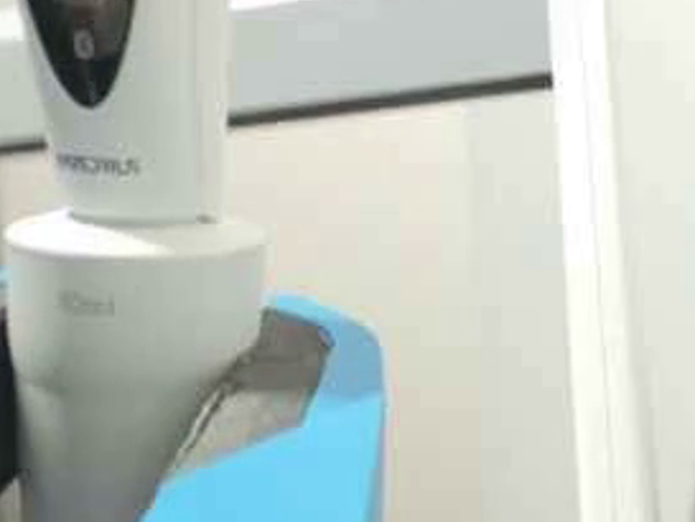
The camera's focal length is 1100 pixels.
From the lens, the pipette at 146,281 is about 4 inches away.
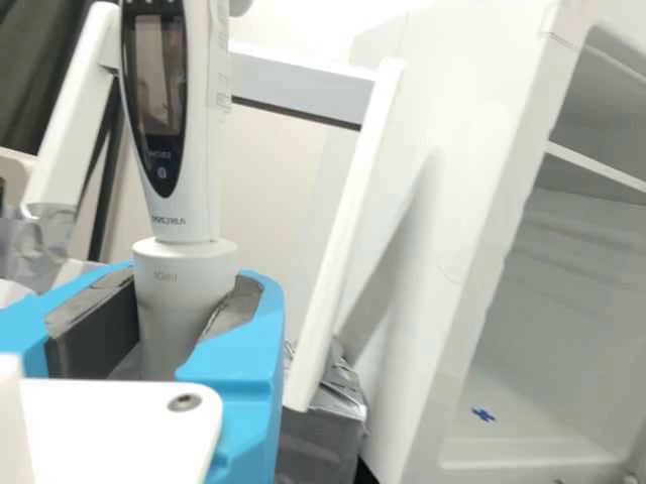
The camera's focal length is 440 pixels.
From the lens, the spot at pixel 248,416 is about 3 inches away.
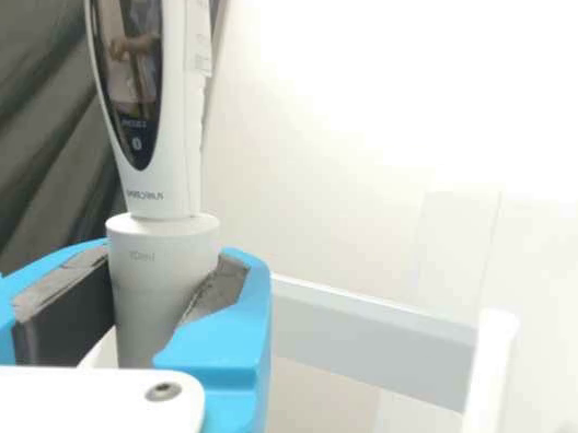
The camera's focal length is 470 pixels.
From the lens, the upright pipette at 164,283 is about 4 inches away.
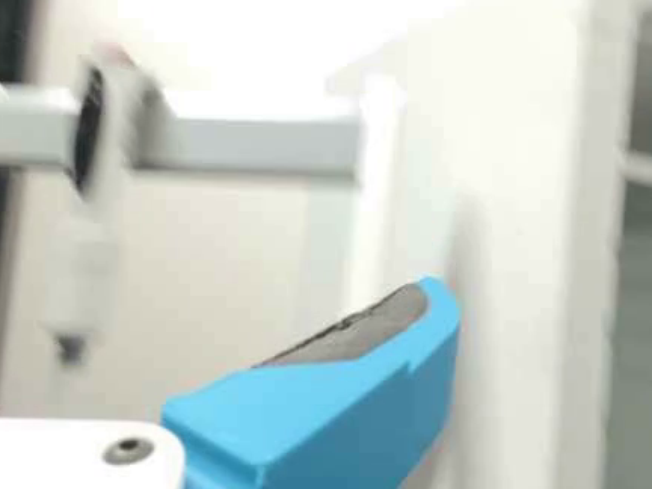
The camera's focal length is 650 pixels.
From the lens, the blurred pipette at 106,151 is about 15 inches away.
